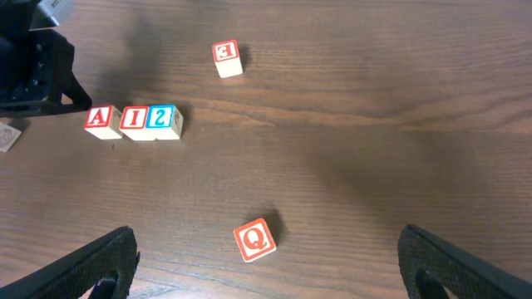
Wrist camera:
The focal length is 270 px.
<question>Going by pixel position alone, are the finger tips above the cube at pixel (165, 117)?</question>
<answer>no</answer>
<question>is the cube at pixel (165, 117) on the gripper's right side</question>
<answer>no</answer>
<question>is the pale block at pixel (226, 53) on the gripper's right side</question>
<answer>no</answer>
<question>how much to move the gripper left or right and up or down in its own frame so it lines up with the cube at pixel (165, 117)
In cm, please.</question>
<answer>left 11.0 cm, down 2.2 cm</answer>
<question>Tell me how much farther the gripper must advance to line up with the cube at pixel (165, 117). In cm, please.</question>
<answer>roughly 21.3 cm</answer>
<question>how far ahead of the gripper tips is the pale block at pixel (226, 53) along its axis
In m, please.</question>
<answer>roughly 0.271 m</answer>
